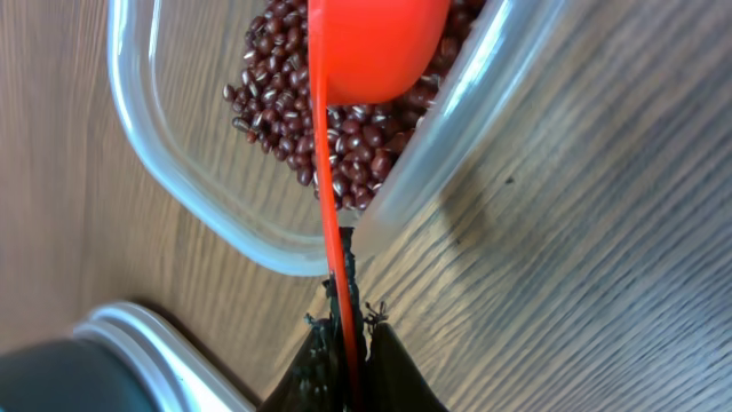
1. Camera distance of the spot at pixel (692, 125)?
Looks like 12.1 centimeters.
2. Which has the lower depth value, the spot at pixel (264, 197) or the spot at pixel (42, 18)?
The nearer one is the spot at pixel (264, 197).
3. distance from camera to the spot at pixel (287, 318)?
About 23.0 centimeters from the camera.
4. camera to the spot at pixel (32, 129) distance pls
Around 31.7 centimeters.
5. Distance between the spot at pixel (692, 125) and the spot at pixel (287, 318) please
I'd say 21.3 centimeters.
